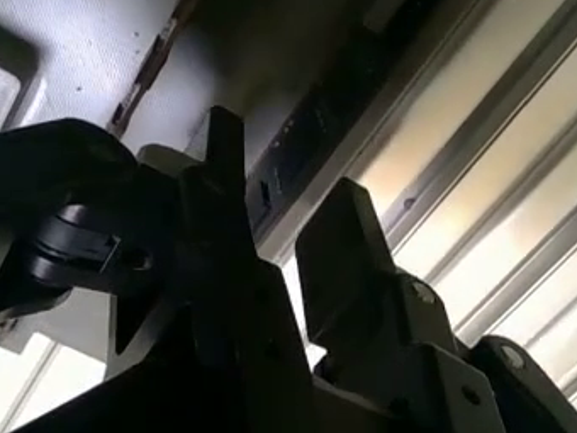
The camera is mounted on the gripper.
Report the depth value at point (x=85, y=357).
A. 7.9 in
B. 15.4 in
A
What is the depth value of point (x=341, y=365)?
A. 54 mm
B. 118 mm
B
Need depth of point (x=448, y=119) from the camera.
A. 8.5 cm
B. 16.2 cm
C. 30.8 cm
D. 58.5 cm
B
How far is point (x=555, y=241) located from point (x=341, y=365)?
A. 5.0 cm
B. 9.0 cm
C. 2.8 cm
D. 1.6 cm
B
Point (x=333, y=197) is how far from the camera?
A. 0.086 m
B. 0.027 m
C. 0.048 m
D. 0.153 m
D
